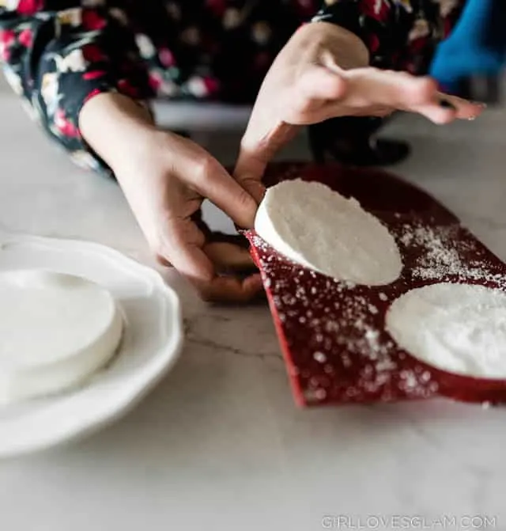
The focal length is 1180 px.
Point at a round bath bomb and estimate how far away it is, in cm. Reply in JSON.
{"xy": [327, 233], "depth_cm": 59.6}
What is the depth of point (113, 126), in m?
0.649
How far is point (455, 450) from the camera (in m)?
0.527
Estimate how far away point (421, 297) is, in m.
0.572
